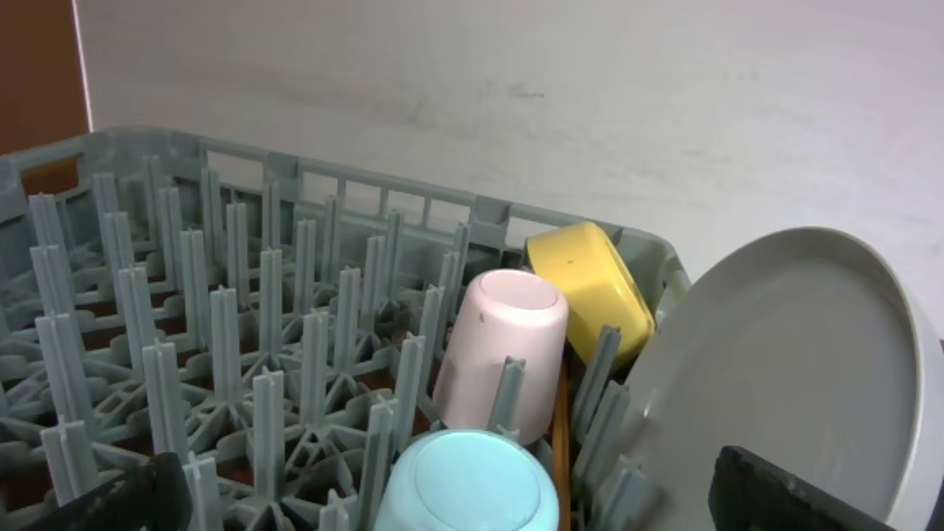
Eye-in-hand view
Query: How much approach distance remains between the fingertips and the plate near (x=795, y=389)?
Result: 10.7 cm
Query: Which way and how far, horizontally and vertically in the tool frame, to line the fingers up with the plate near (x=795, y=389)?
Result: right 14.2 cm, down 6.0 cm
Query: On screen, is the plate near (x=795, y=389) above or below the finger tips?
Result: above
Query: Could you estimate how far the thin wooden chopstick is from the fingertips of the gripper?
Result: 23.9 cm
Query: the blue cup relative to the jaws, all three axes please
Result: right 0.6 cm, down 5.8 cm, forward 4.7 cm
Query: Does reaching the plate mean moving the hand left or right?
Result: right
